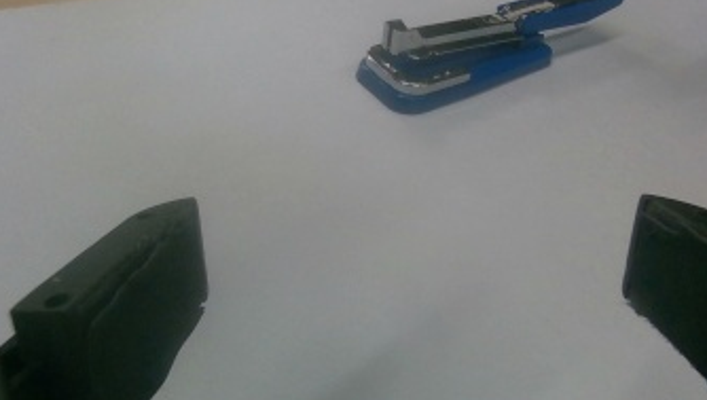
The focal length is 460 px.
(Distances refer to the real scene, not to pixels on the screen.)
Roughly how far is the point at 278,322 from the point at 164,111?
146 mm

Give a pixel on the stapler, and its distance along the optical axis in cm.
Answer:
(485,45), 28.0 cm

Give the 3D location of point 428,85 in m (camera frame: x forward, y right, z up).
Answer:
(0.256, 0.043, 0.065)

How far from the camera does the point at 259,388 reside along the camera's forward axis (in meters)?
0.150

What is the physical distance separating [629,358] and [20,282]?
22.3 centimetres

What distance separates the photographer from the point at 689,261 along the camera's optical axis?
0.246 feet

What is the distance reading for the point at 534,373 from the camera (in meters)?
0.157

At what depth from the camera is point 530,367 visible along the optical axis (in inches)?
6.22

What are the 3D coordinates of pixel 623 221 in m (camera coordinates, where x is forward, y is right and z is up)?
(0.209, 0.126, -0.010)

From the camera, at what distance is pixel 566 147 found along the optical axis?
246 millimetres

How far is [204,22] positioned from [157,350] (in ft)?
0.996

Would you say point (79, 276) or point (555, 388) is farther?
point (555, 388)

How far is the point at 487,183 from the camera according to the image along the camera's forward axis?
8.79 inches

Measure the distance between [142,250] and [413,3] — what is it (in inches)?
13.95

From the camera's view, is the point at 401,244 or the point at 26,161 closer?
the point at 401,244

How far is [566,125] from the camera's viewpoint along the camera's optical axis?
10.24 inches

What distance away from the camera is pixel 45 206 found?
0.199 metres

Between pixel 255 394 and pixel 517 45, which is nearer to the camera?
pixel 255 394
